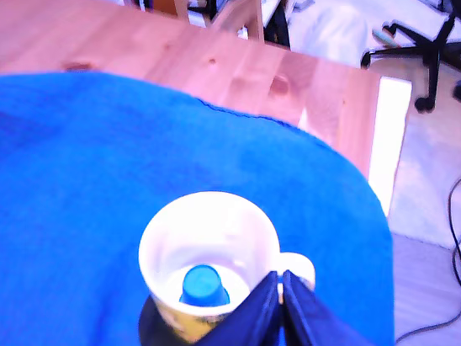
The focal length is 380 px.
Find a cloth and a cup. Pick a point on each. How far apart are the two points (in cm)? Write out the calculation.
Cloth: pixel (94, 148), depth ≈ 34.5 cm
Cup: pixel (217, 230), depth ≈ 25.3 cm
Gap in the image plane ≈ 13.9 cm
Depth gap = 34.5 - 25.3 = 9.2 cm
Straight-line distance = sqrt(gap in the image plane^2 + depth gap^2) = sqrt(13.9^2 + 9.2^2) = 16.7 cm
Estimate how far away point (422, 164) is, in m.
1.46
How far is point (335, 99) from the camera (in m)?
0.46
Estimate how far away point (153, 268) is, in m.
0.22
